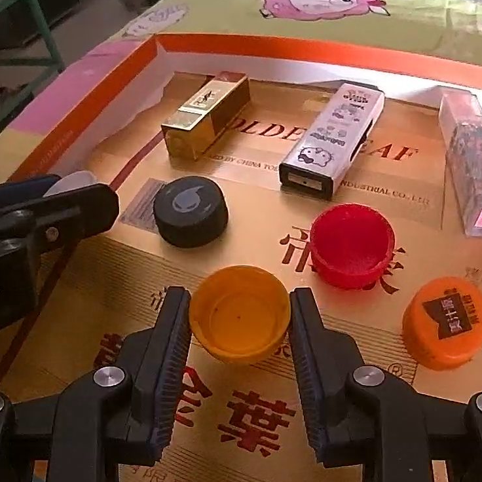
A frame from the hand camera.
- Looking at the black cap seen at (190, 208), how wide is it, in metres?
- About 0.028 m.
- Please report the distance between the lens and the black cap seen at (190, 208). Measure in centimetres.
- About 15.8 cm.
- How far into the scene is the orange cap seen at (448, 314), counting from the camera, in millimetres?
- About 113 mm.
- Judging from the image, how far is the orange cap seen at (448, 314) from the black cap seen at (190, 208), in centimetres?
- About 10.2 cm.
